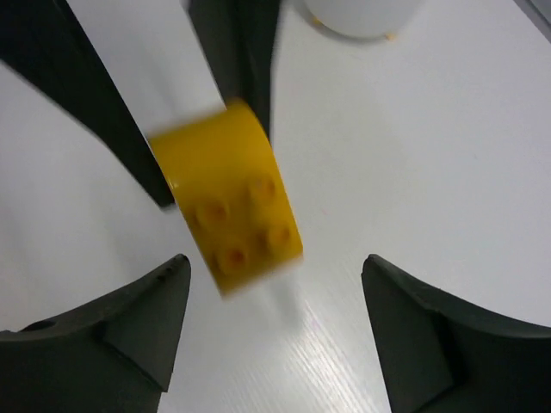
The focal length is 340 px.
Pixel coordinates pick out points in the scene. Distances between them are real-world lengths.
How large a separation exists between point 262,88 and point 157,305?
7.6 cm

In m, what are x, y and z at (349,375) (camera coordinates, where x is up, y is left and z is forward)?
(-0.153, -0.064, 0.308)

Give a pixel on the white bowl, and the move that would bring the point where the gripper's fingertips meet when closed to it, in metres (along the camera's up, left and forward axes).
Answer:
(362, 15), offset (0.223, -0.087, 0.197)

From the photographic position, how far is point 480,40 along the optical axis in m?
0.410

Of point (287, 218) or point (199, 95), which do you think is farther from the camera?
point (199, 95)

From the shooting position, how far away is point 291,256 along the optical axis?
0.363 feet

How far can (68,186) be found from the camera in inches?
13.03

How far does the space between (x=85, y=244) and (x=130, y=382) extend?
0.889 feet

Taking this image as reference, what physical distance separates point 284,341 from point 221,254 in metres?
0.237

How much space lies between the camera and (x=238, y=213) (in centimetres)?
10.1

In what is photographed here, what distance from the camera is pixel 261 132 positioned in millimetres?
103

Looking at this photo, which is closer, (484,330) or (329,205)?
(484,330)

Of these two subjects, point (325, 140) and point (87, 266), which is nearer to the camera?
point (87, 266)

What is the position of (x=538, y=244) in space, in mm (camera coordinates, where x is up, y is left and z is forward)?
(-38, -272, 351)

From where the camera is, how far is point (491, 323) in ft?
0.236

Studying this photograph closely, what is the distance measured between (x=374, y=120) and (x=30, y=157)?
0.358m

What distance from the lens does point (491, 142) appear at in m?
0.377

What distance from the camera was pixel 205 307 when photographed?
0.313 m
